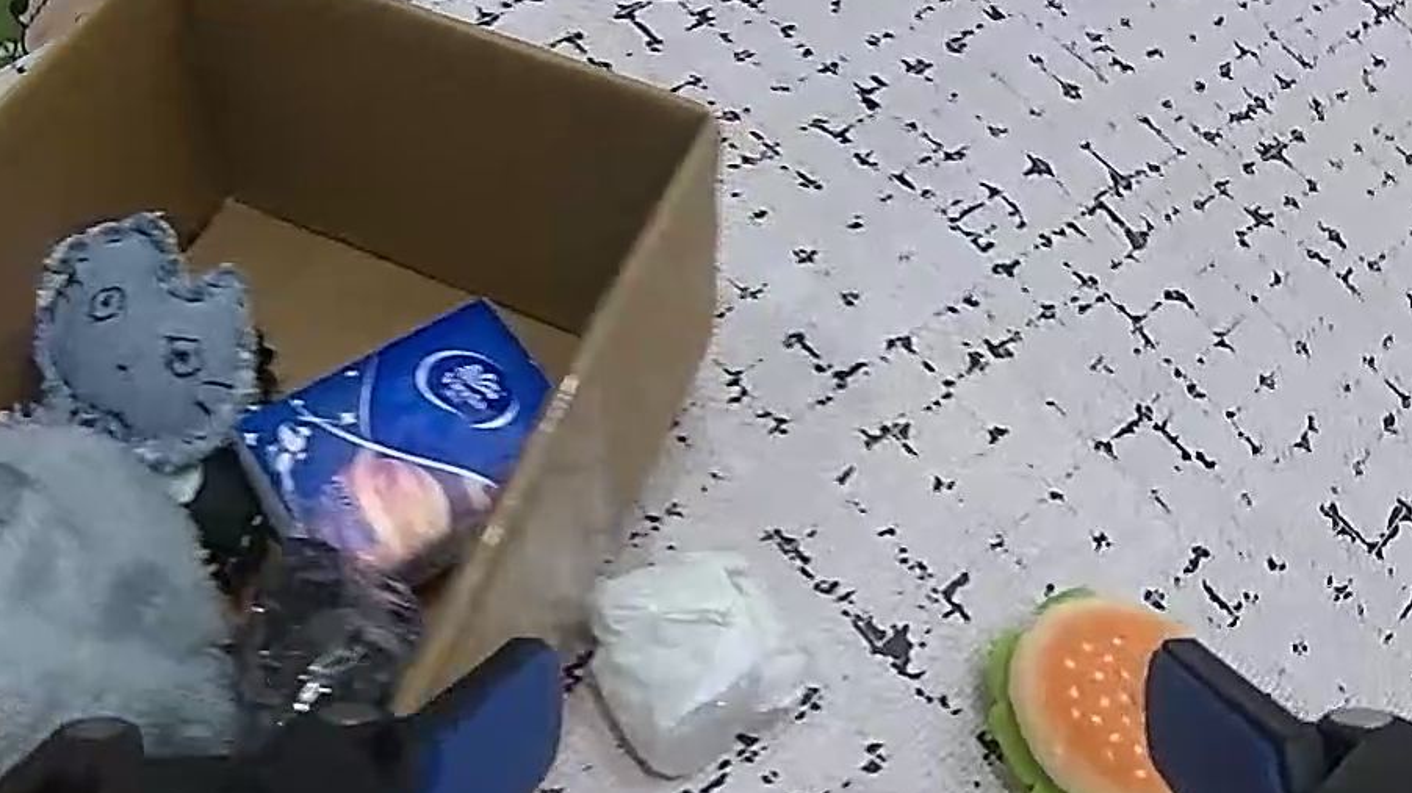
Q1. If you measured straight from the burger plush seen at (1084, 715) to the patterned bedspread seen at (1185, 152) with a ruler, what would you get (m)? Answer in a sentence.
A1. A straight line from the burger plush seen at (1084, 715) to the patterned bedspread seen at (1185, 152) would be 0.235 metres long.

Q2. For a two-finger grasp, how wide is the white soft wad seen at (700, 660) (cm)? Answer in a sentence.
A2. The real-world width of the white soft wad seen at (700, 660) is close to 4.4 centimetres.

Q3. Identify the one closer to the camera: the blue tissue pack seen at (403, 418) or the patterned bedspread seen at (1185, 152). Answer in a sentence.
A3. The nearer to the camera, of the blue tissue pack seen at (403, 418) and the patterned bedspread seen at (1185, 152), is the blue tissue pack.

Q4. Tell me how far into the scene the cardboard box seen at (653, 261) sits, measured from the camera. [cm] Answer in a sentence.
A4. Along the camera's viewing axis, the cardboard box seen at (653, 261) is 21.7 centimetres out.

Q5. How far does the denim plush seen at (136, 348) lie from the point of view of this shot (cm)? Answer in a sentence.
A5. Along the camera's viewing axis, the denim plush seen at (136, 348) is 23.4 centimetres out.

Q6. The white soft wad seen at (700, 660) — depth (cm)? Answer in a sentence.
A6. The white soft wad seen at (700, 660) is at a depth of 24.3 centimetres.

